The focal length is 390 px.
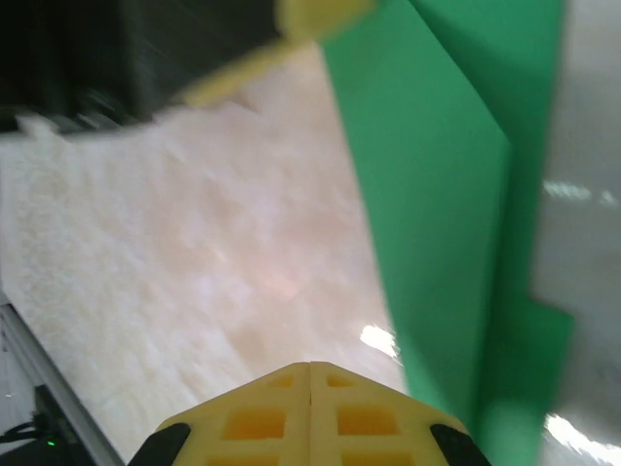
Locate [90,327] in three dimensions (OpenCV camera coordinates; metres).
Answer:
(-0.179, 0.077, 0.308)

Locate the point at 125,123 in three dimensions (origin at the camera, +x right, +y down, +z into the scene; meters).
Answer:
(-0.041, -0.024, 0.084)

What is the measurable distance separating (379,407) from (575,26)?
89mm

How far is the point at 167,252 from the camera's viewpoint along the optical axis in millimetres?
209

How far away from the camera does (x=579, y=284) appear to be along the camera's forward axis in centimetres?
8.6

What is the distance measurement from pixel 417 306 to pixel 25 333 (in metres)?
0.551

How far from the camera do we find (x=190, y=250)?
0.633 ft

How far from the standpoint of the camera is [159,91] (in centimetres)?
7.9

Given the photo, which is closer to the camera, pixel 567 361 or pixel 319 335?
pixel 567 361

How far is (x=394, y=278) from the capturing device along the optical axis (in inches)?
4.61

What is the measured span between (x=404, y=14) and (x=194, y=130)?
0.111 metres

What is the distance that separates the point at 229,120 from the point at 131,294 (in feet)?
0.487

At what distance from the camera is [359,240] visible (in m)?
0.124

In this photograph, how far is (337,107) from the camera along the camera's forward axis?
12.4 cm

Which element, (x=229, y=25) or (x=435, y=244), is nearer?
(x=229, y=25)

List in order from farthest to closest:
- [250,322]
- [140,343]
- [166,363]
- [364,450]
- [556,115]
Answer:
[140,343] → [166,363] → [250,322] → [556,115] → [364,450]

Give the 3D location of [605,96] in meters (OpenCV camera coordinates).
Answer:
(0.062, -0.029, 0.079)

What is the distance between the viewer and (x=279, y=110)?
0.142 meters

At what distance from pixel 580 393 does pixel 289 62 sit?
0.425ft

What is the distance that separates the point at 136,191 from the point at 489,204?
19.6 cm

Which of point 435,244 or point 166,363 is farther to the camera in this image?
point 166,363

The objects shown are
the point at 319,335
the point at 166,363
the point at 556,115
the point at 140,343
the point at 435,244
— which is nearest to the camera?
the point at 556,115

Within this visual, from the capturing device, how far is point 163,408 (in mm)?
235
